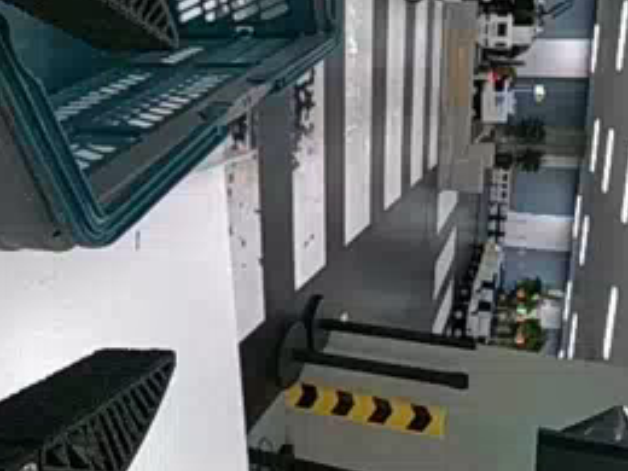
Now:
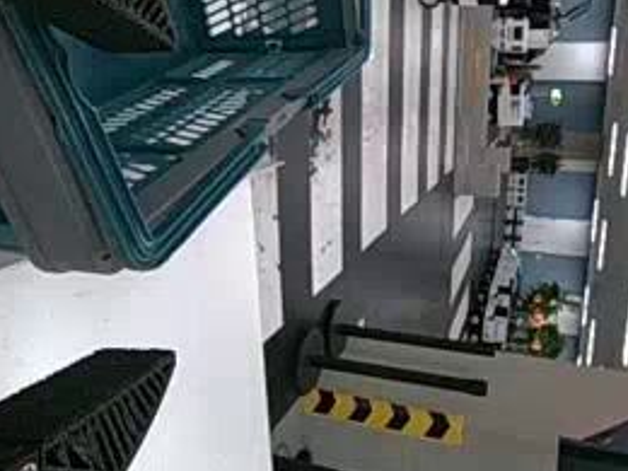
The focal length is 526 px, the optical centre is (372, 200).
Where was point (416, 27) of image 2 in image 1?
[400, 22]
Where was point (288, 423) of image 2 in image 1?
[270, 417]
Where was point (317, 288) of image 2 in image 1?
[300, 283]
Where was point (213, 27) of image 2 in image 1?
[184, 13]
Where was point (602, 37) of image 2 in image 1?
[585, 34]
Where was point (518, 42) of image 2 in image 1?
[501, 38]
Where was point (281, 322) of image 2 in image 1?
[263, 317]
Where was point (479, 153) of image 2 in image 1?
[463, 148]
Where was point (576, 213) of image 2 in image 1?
[558, 209]
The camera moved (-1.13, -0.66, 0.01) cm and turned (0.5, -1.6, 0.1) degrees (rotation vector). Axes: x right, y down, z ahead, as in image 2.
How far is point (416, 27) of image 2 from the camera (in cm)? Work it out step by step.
Match in image 1: (400, 22)
Lens distortion: small
With the camera's turn undone = (400, 22) rotated by (-0.5, 1.6, -0.1) degrees = (414, 27)
Parallax in x = 414 − 416 = -2 px, too small to triangulate
Depth ≈ 420.3 cm
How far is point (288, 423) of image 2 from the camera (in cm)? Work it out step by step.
Match in image 1: (270, 417)
Lens distortion: small
With the camera's turn undone = (270, 417) rotated by (-0.5, 1.6, -0.1) degrees = (285, 421)
Parallax in x = 285 − 288 = -3 px, too small to triangulate
Depth ≈ 248.2 cm
